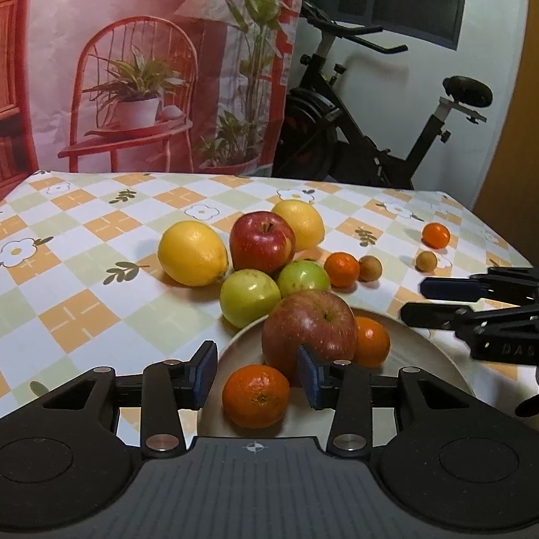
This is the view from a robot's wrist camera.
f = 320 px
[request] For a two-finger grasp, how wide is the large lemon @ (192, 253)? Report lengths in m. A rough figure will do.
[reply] Somewhere near 0.05 meters.
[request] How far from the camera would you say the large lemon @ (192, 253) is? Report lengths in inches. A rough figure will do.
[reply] 10 inches, roughly.
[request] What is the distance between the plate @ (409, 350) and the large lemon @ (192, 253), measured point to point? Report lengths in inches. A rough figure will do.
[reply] Just about 8 inches.
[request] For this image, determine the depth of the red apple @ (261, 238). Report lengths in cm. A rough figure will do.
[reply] The camera is 26 centimeters from the red apple @ (261, 238).
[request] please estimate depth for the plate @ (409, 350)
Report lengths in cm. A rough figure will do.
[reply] Around 23 centimeters.
